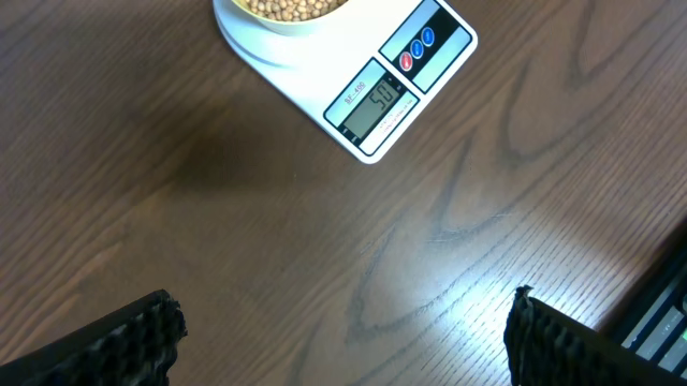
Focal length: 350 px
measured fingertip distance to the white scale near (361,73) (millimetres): 243
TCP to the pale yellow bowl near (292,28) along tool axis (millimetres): 205
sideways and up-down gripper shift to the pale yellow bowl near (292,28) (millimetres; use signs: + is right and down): -38, -69
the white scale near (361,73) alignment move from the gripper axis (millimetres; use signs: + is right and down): 13, -34
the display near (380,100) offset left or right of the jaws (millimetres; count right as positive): 30
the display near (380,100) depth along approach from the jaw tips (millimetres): 233
